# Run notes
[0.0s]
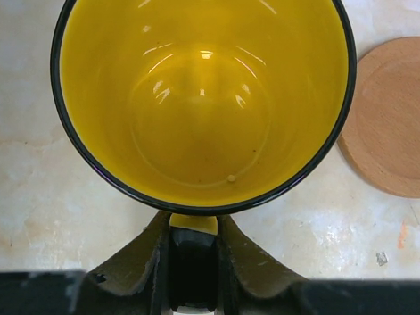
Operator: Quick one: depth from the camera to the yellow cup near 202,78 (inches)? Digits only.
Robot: 6.4
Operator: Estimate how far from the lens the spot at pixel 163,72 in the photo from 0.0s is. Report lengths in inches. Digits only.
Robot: 6.2
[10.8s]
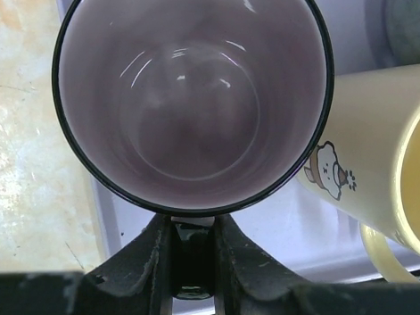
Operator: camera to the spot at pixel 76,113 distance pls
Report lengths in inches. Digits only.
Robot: 4.1
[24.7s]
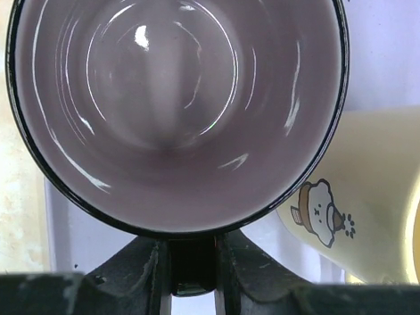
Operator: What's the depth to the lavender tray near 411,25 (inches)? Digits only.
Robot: 8.2
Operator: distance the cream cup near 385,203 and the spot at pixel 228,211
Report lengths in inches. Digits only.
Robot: 2.0
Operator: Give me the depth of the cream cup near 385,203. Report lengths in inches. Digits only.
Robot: 4.4
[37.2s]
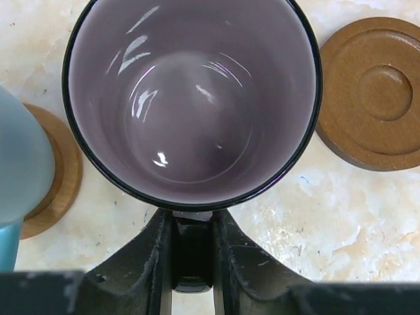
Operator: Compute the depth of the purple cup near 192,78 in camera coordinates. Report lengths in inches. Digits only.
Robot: 6.3
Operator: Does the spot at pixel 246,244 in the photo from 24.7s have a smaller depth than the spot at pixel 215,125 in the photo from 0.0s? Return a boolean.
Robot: True
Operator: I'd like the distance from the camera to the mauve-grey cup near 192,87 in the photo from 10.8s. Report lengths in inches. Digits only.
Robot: 5.6
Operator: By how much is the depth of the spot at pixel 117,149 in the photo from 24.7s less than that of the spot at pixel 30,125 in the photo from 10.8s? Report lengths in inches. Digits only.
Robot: 2.7
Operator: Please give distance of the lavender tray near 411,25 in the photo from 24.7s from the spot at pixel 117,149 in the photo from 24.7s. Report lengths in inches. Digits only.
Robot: 7.4
